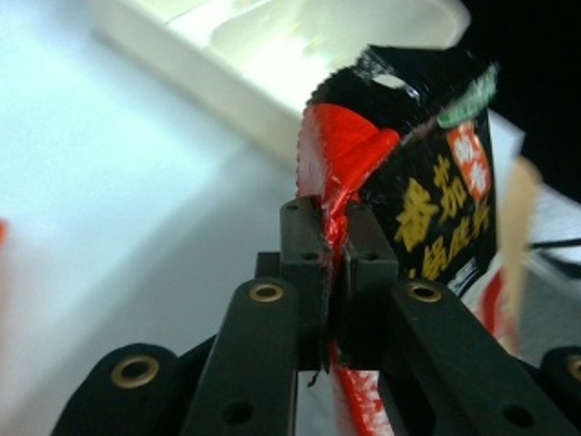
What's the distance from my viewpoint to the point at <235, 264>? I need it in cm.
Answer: About 22.3 centimetres.
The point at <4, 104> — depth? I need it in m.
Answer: About 0.229 metres.
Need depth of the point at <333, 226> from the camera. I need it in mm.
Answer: About 89 millimetres.
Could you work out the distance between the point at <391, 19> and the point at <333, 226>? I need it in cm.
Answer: About 26.1 centimetres.
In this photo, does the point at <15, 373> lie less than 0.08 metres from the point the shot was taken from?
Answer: No.
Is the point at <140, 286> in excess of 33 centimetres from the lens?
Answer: No.
